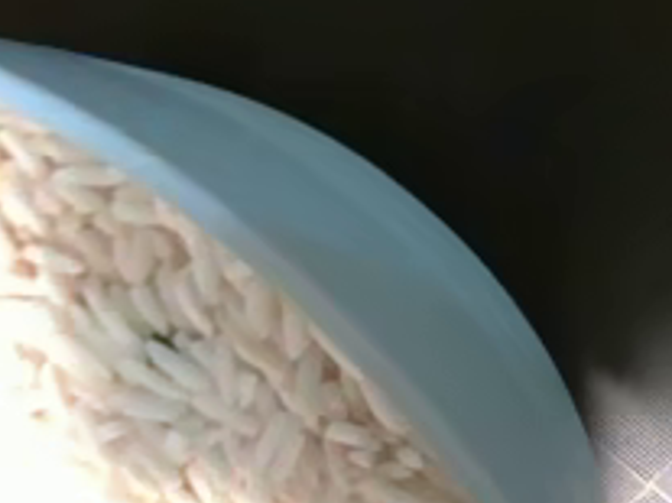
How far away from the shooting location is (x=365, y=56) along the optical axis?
0.354 ft

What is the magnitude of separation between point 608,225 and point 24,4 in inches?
2.48

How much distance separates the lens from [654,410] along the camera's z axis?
4.34 inches

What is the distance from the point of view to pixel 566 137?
0.344ft

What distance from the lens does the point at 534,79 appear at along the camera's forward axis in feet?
0.341

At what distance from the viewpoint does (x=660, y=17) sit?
0.324 ft

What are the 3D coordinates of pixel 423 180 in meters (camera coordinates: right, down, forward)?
(0.009, -0.007, 0.110)

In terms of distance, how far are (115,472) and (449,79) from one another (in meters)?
0.052

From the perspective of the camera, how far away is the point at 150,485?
0.373 ft

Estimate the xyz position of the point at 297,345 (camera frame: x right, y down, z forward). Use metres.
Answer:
(-0.003, 0.009, 0.105)

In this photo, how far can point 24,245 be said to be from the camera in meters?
0.112

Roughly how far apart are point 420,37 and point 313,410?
0.038 m

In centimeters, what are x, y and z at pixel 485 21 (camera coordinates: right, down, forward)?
(1.5, -2.3, 10.4)

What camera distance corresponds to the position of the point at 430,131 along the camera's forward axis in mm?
108

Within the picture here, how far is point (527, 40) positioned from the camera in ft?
0.338
